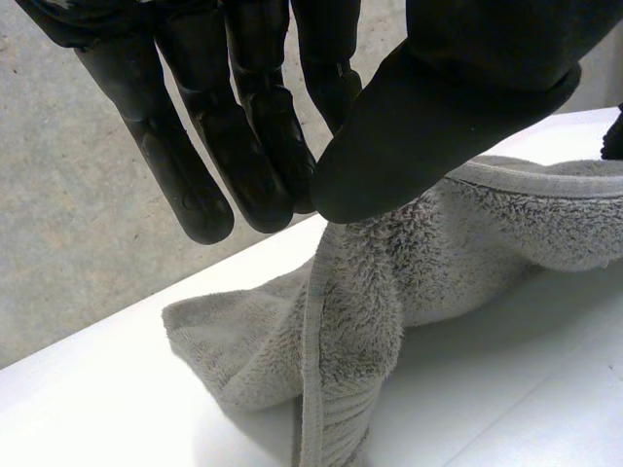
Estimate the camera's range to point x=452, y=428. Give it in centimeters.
23.3 cm
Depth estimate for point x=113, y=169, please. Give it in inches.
23.2 in
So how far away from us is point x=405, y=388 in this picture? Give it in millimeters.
273 mm
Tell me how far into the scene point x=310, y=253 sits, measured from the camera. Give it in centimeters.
57.0 cm
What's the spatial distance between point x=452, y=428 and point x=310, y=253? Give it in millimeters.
361 mm
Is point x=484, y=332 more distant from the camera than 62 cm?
no
